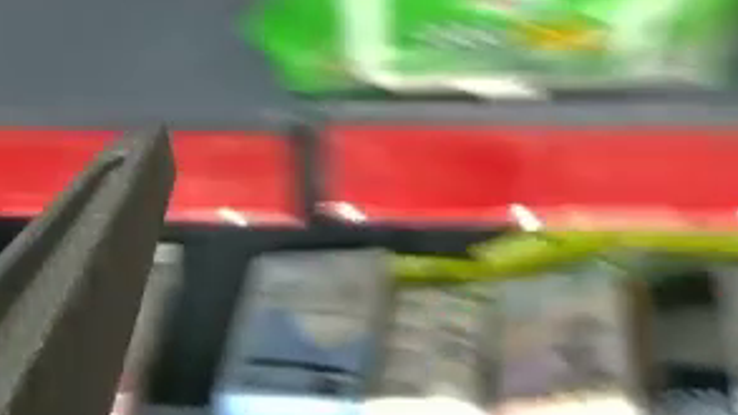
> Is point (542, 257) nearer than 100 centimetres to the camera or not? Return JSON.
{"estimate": true}
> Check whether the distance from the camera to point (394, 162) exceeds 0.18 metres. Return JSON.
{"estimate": true}
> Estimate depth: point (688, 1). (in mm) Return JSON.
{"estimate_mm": 293}
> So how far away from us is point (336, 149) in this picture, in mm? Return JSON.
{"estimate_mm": 338}
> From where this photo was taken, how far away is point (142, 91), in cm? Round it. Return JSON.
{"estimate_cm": 37}
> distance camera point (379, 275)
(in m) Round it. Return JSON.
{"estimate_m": 0.76}
